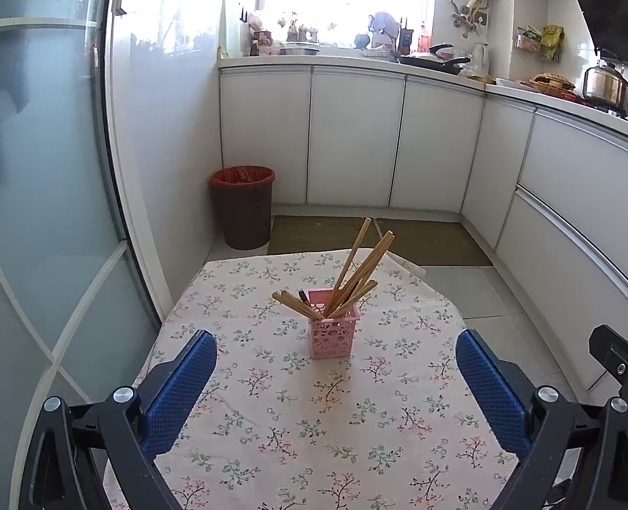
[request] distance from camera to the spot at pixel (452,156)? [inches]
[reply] approx. 48.8 in
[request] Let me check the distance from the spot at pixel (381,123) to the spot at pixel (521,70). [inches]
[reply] approx. 39.0 in
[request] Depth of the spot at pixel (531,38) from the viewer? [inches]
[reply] approx. 36.2 in
